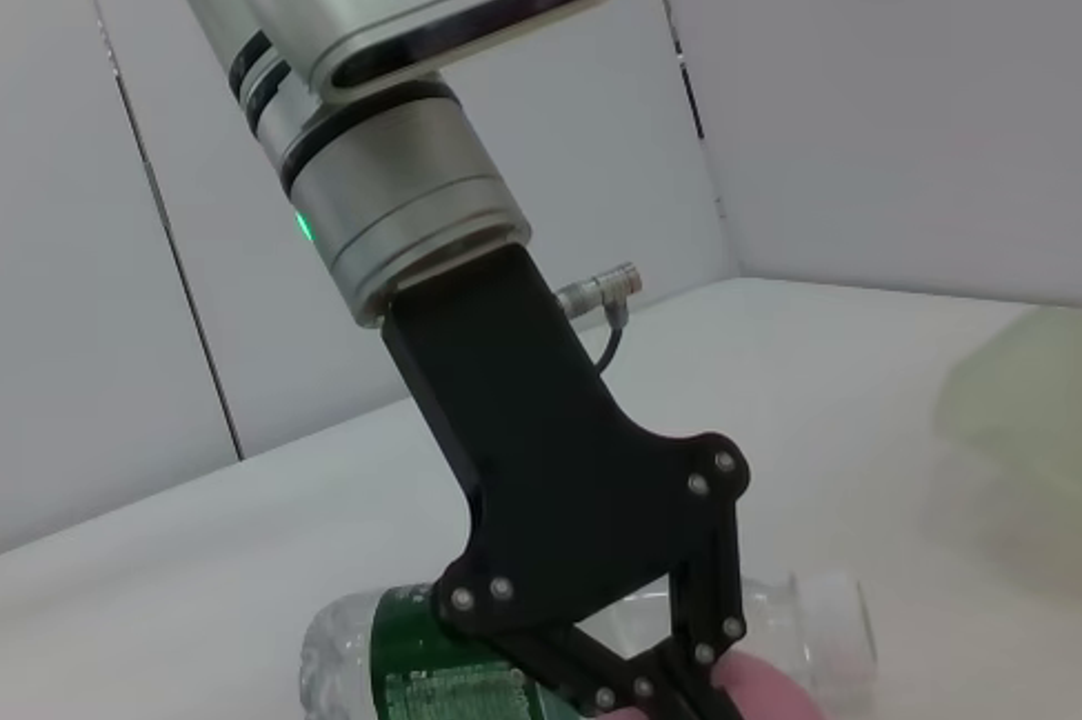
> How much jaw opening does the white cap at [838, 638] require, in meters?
0.019 meters
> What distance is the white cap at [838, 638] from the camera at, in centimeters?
39.6 centimeters
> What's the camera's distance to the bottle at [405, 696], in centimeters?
42.4 centimeters
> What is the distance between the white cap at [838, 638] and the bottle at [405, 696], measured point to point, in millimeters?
132 millimeters
